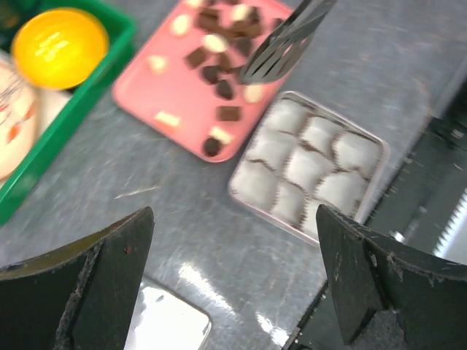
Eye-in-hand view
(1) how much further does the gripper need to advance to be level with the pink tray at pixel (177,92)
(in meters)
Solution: About 0.320m along the axis.
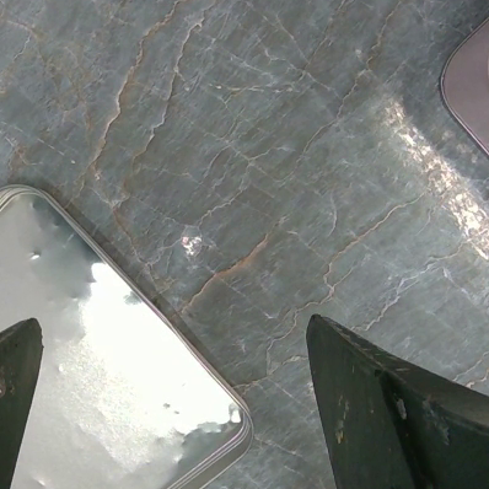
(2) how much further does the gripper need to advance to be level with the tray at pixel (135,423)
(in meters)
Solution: About 0.022m along the axis.
